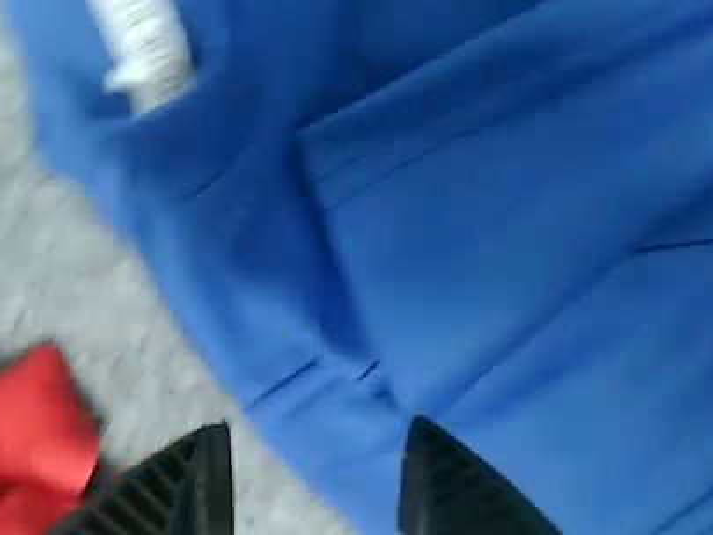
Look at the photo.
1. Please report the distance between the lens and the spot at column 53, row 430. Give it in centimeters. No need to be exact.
18 cm.
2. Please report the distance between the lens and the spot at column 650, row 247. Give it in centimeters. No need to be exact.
17 cm.
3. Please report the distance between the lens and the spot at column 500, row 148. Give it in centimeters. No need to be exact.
17 cm.
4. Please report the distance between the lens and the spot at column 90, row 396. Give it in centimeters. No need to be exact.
19 cm.
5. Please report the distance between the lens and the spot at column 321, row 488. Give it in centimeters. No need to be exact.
19 cm.
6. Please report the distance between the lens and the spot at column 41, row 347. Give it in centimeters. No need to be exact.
19 cm.
